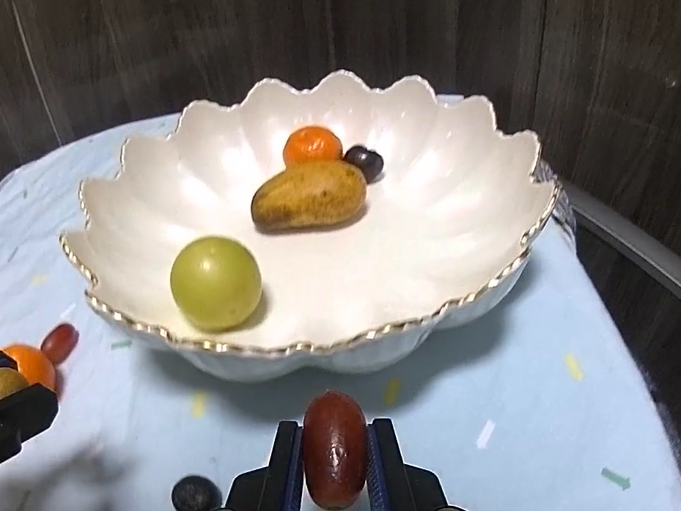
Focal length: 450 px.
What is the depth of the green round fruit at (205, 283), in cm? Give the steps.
True size: about 4.7 cm
Endpoints: (170, 283), (261, 283)
Size in the image = 261 - 170 = 91 px
Distance = focal length * true size / size in the image = 450 * 4.7 / 91 = 23.2 cm
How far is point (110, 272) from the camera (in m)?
0.23
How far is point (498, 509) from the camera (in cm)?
16.7
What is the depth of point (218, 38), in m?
0.53
